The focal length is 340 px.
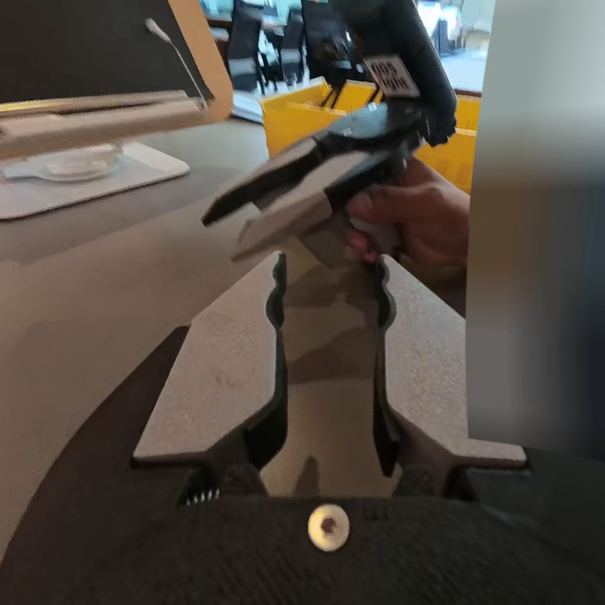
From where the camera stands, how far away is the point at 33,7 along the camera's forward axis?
308 millimetres

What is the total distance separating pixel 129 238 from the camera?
34.1 cm

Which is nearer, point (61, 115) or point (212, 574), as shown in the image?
point (212, 574)

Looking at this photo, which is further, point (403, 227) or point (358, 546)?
point (403, 227)

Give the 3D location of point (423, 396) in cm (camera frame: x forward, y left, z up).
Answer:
(7.3, -2.7, -2.0)

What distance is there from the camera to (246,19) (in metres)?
2.410

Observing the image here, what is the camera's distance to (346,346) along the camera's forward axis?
24.0 centimetres

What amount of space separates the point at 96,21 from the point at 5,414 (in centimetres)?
36.2

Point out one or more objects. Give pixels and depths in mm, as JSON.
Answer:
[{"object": "grey worktop", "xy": [56, 322], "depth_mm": 255}, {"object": "yellow bin", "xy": [291, 118], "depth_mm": 378}]

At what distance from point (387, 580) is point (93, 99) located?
42.1 cm

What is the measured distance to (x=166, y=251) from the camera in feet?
1.073

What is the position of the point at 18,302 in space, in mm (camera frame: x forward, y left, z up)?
(271, 205, 2)

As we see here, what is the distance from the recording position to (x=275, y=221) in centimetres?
19.3

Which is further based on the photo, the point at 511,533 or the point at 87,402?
the point at 87,402

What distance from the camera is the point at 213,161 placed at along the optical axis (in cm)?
51.1

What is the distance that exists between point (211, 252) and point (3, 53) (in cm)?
22.5

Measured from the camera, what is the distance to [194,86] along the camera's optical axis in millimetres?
405

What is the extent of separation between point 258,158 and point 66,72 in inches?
10.16
